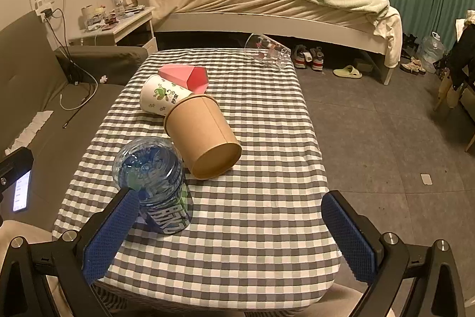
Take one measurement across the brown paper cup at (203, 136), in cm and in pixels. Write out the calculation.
True size ≈ 11.6 cm
Edges: (181, 100), (224, 172)
Size in pixels = √((224 − 181)² + (172 − 100)²) = 84 px
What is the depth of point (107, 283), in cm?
18.2
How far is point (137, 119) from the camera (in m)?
0.38
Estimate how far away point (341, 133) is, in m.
1.06
